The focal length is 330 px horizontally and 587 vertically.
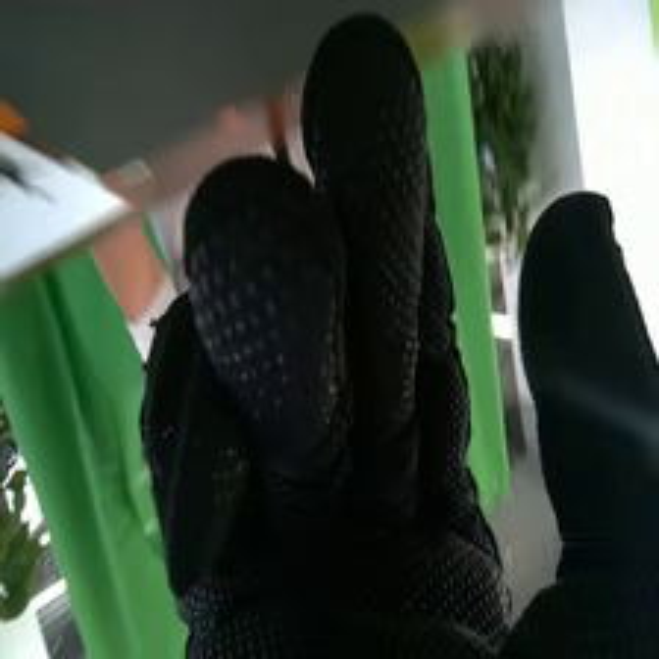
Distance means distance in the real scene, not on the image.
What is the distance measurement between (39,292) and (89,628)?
0.71 metres

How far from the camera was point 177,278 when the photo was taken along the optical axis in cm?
73.4

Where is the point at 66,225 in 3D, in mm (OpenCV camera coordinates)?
(-269, -58, 333)

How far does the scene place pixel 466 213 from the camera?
55.46 inches

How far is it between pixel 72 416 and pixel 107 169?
3.927 ft

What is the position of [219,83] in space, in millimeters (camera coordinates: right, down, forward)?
(-91, -110, 265)

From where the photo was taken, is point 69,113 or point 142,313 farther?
point 142,313

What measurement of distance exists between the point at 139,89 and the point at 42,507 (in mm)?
1325

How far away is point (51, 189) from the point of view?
267mm

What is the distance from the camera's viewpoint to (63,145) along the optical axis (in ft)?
0.75

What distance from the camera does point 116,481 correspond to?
1.24m

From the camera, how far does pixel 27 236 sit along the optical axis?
31.2 centimetres

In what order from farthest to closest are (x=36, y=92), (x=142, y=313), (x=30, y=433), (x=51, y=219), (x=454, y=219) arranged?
(x=454, y=219), (x=30, y=433), (x=142, y=313), (x=51, y=219), (x=36, y=92)

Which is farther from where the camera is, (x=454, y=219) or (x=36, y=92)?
(x=454, y=219)

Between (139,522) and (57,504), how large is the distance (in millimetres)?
260

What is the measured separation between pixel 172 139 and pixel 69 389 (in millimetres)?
1219

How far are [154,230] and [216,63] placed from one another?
55.9cm

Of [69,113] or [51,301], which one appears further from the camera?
[51,301]

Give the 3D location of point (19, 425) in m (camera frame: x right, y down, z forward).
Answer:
(-1.034, 0.182, 1.088)

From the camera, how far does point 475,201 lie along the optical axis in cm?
140.3

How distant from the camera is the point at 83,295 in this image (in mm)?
1209

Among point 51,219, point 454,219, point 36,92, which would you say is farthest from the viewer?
point 454,219

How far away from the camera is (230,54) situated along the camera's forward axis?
24.2 cm
